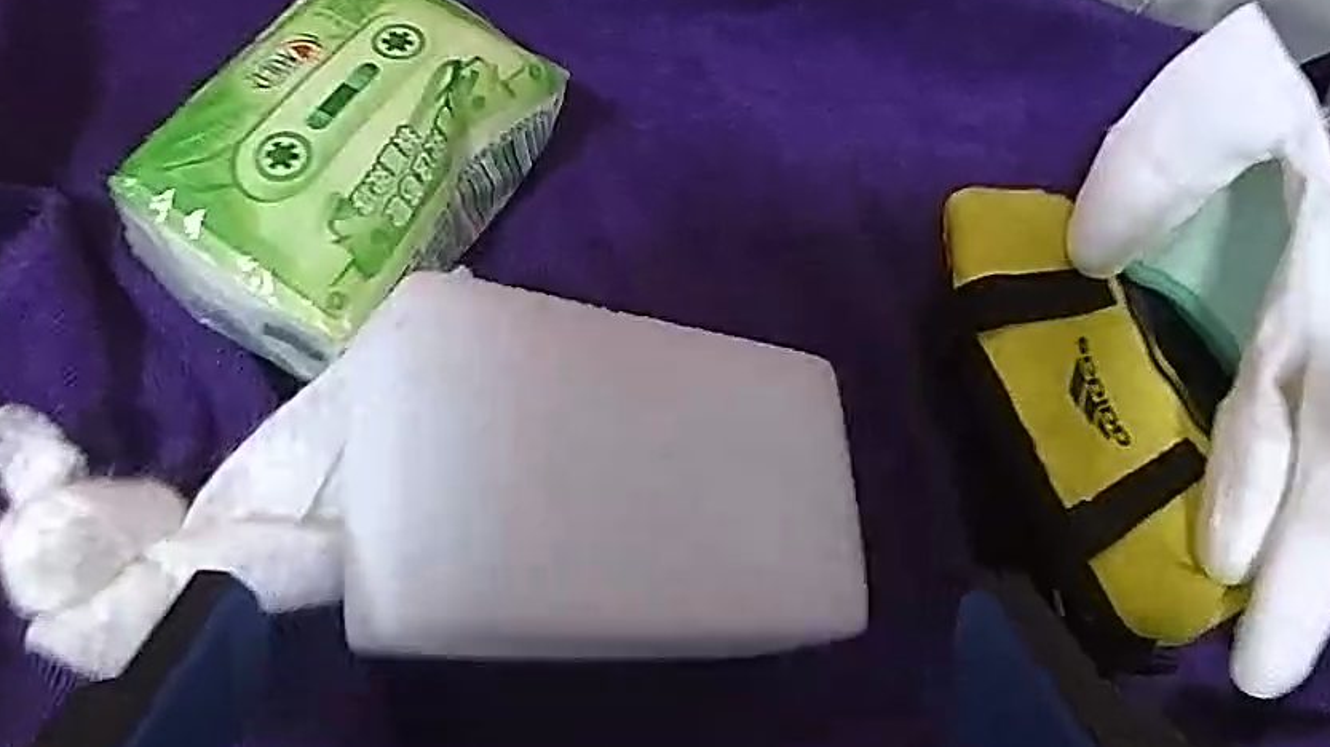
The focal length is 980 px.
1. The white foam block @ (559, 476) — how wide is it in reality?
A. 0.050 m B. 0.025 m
A. 0.050 m
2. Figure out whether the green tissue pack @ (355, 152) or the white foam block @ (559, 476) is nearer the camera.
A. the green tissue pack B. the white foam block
B. the white foam block
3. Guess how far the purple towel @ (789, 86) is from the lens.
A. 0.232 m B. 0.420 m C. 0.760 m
A. 0.232 m
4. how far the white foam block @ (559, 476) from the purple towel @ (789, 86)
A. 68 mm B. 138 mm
B. 138 mm
